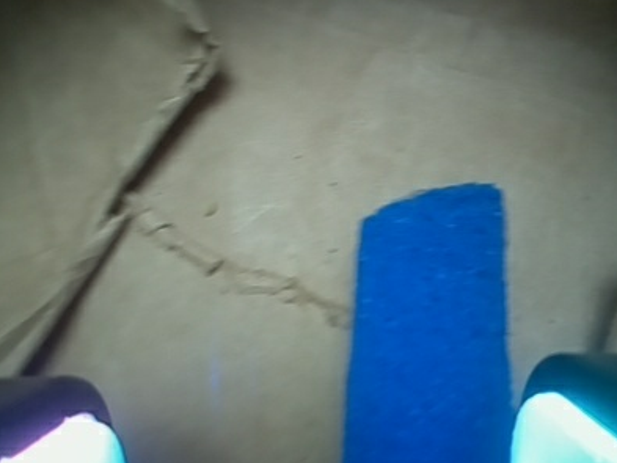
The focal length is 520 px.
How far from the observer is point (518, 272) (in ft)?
0.34

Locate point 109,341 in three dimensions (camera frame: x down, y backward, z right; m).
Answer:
(0.024, -0.112, -0.044)

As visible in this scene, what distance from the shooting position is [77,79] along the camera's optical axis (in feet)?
0.41

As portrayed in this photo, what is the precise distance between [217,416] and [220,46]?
8.5cm

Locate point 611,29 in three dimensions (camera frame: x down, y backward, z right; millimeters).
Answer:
(-42, -106, 63)

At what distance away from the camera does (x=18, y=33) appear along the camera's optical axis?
0.13 metres

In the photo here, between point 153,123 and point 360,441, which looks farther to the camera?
point 153,123

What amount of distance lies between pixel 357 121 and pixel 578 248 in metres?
0.05

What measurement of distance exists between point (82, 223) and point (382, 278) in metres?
0.07

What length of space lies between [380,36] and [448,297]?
6.2 centimetres

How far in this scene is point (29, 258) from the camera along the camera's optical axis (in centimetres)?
11.8

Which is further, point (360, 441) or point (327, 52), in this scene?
point (327, 52)

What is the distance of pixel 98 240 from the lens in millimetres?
116

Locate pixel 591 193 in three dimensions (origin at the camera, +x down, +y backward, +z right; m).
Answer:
(-0.008, -0.105, 0.057)

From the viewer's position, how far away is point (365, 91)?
0.12 metres

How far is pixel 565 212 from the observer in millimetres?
105

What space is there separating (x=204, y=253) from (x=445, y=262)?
52 mm

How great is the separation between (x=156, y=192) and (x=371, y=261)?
0.177ft

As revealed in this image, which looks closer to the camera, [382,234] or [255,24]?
[382,234]

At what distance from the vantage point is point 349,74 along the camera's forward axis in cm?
11.8

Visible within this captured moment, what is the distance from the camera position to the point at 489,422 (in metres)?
0.09
